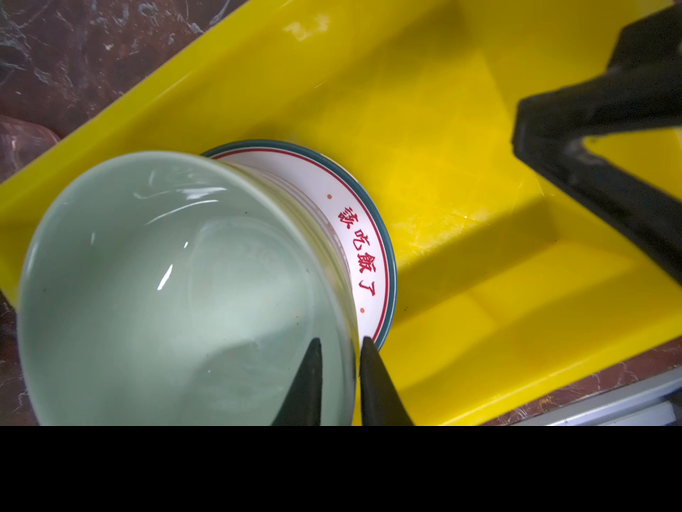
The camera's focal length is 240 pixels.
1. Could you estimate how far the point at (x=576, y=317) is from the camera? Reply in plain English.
I'd say 14.9 cm.
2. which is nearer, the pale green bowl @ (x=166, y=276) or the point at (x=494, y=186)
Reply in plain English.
The nearer one is the pale green bowl @ (x=166, y=276).
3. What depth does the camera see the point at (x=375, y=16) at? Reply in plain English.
Somewhere near 16.0 cm.
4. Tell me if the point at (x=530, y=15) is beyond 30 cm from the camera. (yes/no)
no
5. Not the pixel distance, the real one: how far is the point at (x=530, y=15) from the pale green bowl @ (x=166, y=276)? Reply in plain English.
Somewhere around 26.2 cm.
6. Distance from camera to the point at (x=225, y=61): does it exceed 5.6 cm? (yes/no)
yes
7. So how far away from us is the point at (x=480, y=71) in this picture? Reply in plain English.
It's about 19.8 cm away.
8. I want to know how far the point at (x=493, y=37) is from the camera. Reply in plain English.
Its depth is about 18.2 cm.
